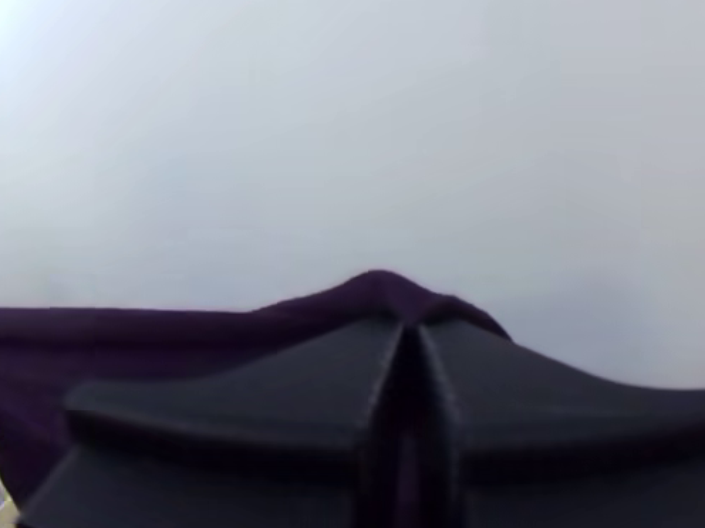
The estimated depth of point <435, 168> from the camera is 42.9 cm.
The camera's distance to point <573, 229> comes out to 40.6 cm.
Taking depth into account, point <573, 229> and point <549, 294> are 6.9 cm apart.
Point <546, 203> sits 40.6 cm from the camera.
Along the camera's viewing axis, point <549, 294> is 43.6 cm out.
Measured from the camera, point <451, 114> is 40.6 cm away.
